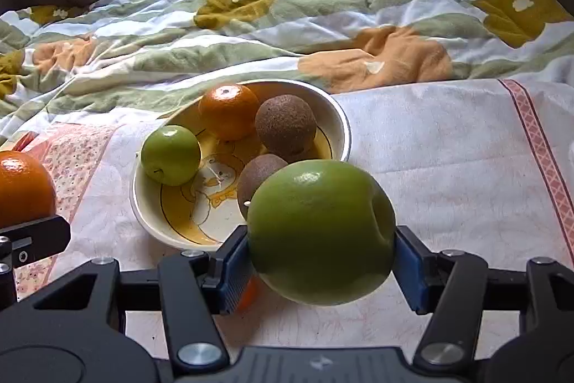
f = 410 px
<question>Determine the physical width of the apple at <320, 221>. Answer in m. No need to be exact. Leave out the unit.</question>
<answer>0.04</answer>
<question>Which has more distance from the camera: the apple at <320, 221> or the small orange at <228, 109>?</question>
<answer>small orange</answer>
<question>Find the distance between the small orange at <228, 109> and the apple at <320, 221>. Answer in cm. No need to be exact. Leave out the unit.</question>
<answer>28</answer>
